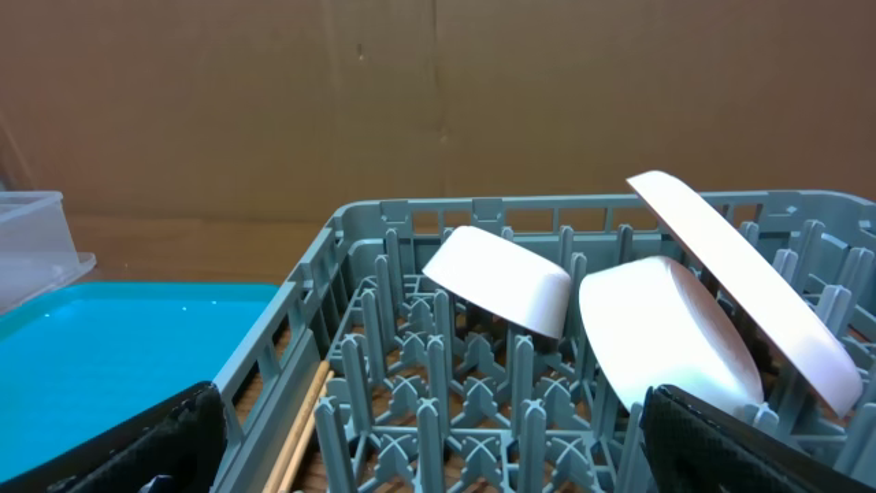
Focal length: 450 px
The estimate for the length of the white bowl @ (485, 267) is 101 mm.
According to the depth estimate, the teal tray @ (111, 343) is 428 mm from the camera.
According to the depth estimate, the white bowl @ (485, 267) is 309 mm from the camera.
